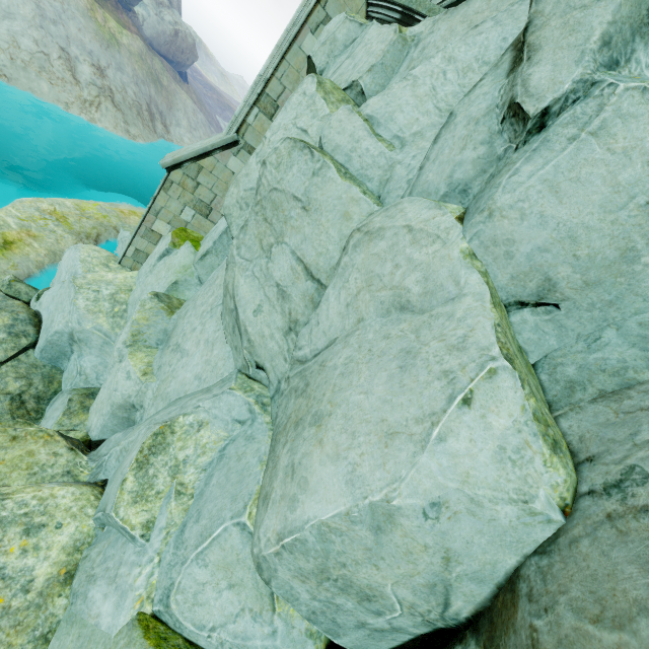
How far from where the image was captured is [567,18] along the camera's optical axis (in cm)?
160

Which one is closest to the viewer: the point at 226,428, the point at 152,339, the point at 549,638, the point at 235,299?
the point at 549,638

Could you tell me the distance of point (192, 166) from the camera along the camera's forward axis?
8.77 meters

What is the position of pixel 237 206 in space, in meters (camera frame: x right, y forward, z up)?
(-1.33, 4.96, 1.81)

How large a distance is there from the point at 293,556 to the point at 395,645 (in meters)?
0.86

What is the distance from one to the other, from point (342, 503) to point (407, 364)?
2.33 feet

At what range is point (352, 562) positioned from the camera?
143 centimetres

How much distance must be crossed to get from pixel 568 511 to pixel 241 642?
102 inches

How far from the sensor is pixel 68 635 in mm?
2783

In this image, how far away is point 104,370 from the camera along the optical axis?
26.1ft

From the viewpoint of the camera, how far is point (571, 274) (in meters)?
1.71

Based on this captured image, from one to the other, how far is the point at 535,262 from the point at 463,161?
788 millimetres

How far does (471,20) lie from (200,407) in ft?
17.4

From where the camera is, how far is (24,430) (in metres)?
4.51

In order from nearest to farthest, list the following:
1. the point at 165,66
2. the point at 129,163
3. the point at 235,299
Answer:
1. the point at 235,299
2. the point at 129,163
3. the point at 165,66

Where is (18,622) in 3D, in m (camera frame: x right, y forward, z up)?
(-2.60, 2.76, -2.53)

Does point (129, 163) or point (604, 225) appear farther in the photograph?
point (129, 163)

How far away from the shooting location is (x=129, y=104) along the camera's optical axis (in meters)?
29.7

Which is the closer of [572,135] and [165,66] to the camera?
[572,135]

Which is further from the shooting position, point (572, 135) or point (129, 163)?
point (129, 163)

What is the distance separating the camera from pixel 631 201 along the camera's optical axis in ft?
5.04

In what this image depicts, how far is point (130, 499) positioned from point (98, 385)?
619 cm

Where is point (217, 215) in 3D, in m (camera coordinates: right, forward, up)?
(-3.20, 9.71, 3.26)
